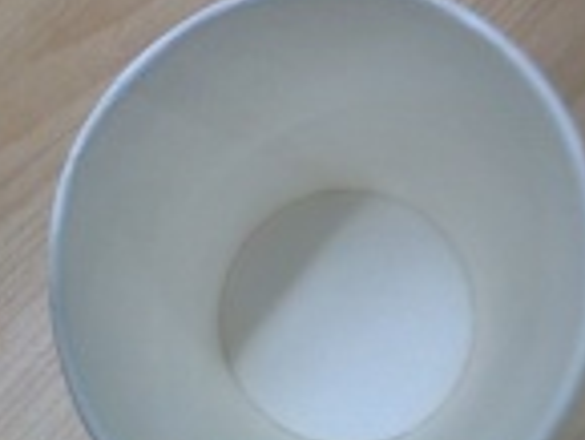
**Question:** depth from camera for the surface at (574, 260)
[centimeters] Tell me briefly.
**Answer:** It's about 11.4 centimeters away.

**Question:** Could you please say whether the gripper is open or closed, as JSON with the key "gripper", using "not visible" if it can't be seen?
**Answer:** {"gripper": "not visible"}

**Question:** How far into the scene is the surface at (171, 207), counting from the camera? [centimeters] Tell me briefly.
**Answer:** 14.8 centimeters or so.

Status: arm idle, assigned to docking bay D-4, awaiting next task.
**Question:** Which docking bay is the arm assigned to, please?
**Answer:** The arm is assigned to docking bay D-4.

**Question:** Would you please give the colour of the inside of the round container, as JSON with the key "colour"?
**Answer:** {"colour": "white"}

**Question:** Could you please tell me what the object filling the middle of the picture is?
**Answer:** An empty cup

